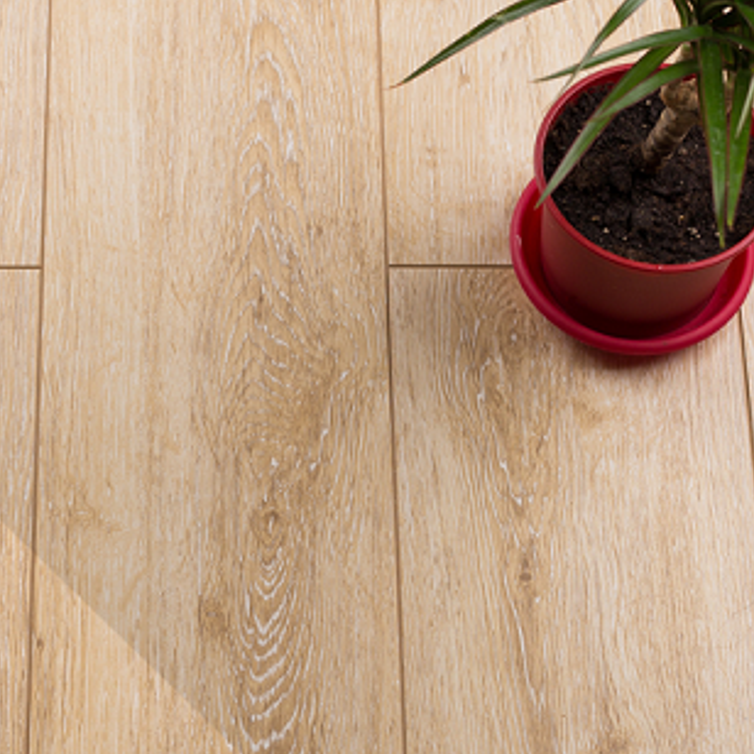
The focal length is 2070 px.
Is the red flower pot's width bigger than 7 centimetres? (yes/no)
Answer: Yes.
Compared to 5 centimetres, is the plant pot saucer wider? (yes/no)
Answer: Yes.
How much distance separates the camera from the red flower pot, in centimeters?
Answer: 111.5
